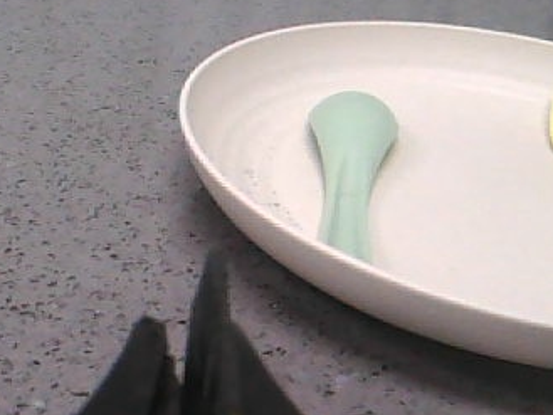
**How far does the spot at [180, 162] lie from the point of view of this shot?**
31.4 cm

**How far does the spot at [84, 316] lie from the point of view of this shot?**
22.4 cm

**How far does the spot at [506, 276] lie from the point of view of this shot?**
27.1 cm

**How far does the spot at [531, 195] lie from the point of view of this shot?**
32.1 cm

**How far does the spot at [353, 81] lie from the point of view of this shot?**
37.7 cm

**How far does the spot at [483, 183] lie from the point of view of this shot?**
32.4 cm

